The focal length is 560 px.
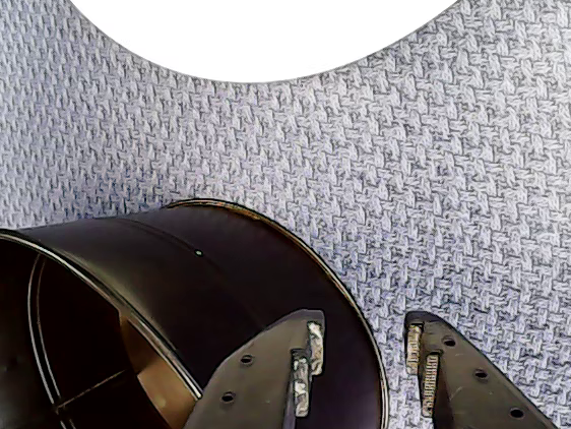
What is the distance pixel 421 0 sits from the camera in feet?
0.48

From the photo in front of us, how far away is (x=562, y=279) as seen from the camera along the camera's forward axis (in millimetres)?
162

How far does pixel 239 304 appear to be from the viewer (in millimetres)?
165

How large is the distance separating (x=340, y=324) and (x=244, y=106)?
92 mm

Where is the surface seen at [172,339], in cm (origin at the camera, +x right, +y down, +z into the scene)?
(-2.9, 3.1, 13.6)

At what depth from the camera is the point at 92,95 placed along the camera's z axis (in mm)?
261

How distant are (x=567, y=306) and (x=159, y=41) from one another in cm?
17.4

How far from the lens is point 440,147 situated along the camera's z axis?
176 millimetres

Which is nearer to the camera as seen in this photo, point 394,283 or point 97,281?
point 97,281

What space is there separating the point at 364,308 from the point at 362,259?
0.065ft

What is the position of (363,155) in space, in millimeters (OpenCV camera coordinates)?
(27, -21, 194)

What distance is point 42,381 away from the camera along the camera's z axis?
0.816 ft

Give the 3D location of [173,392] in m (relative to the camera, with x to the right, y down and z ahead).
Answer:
(-0.060, 0.092, 0.271)

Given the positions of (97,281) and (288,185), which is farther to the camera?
(288,185)

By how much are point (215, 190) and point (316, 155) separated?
54 mm

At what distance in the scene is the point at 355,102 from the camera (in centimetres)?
19.0

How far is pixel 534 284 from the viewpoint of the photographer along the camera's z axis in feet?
0.56

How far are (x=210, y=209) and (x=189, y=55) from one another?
0.215 ft

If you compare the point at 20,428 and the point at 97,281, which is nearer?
the point at 97,281

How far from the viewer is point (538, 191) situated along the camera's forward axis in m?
0.16

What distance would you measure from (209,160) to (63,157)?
10.7 cm
